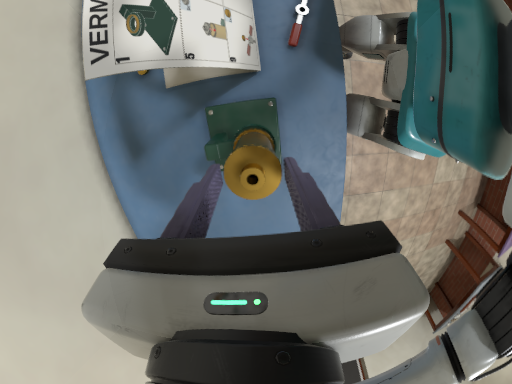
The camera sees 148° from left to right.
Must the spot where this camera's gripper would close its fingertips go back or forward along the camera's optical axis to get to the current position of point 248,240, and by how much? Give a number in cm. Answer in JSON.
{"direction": "back", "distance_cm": 13.0}

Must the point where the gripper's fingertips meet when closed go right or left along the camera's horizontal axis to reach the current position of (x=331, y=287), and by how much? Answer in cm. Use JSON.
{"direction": "right", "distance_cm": 2.6}

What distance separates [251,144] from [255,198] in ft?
0.190

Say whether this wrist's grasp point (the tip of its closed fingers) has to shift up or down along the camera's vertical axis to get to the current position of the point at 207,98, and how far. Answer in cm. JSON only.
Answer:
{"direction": "up", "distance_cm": 16.2}

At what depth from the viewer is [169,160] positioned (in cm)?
41.1

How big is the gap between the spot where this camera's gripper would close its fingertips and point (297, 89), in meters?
0.239

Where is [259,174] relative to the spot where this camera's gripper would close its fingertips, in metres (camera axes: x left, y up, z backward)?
(-0.007, -0.006, 0.023)

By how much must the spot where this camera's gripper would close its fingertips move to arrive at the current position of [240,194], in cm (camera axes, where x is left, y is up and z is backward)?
(1.3, -2.5, -0.2)

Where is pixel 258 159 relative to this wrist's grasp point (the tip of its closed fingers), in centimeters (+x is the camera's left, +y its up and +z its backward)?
(-0.6, 0.9, 1.6)

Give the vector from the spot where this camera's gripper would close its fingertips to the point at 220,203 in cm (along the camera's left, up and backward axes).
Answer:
(8.1, -4.9, -25.6)

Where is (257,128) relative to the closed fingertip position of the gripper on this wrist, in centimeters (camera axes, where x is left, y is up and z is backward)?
(-0.6, 7.0, -7.1)

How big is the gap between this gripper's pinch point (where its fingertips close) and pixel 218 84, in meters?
0.238

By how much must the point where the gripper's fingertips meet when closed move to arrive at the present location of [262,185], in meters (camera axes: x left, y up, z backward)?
(-0.010, -0.016, 0.018)

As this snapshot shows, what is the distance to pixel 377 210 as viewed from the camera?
136.0 centimetres

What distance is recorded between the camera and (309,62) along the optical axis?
1.038 ft

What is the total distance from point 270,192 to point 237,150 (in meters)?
0.056

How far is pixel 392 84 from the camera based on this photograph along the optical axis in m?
0.324

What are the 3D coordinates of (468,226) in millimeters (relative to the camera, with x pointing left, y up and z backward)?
(-2886, -469, -1527)

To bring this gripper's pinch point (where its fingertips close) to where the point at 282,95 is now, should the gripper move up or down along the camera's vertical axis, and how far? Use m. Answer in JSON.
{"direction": "up", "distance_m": 0.165}

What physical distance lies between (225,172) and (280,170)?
0.182 ft
